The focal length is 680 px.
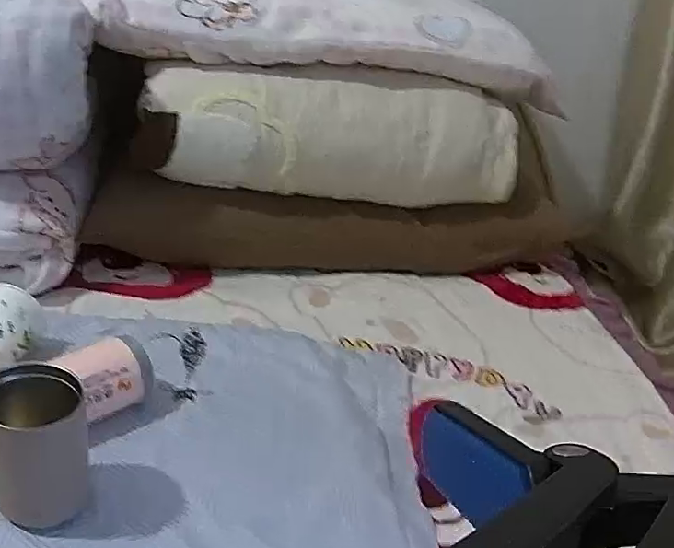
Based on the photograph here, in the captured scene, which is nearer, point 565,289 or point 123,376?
point 123,376

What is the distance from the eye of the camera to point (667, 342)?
1.234 m

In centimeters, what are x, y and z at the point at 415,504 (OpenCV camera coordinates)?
(7.3, 19.6, 56.8)

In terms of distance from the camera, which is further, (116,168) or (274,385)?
(116,168)

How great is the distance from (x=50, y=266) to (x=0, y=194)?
0.099 m

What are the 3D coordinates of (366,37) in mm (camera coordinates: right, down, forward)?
(43, -290, 817)

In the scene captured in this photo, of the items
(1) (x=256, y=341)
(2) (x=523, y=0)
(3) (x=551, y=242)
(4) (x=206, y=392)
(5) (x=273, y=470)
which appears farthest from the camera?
(2) (x=523, y=0)

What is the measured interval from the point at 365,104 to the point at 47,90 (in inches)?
15.02

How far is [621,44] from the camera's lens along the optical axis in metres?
1.388

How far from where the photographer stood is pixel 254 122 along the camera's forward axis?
795mm

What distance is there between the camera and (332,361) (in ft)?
2.358

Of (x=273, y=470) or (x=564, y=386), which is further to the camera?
(x=564, y=386)

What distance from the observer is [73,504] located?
443mm

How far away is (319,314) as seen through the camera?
829 millimetres

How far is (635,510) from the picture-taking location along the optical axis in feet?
0.295

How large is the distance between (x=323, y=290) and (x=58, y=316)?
1.099 feet

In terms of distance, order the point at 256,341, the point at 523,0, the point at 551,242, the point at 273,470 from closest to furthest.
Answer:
the point at 273,470 → the point at 256,341 → the point at 551,242 → the point at 523,0

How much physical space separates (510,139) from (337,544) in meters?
0.590

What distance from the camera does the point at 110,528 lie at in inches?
18.22

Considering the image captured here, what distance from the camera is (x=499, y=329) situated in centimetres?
85.8

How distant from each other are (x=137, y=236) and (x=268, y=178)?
178 millimetres

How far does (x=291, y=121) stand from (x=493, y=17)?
345 mm

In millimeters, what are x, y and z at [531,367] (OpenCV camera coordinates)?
(237, 110, 801)
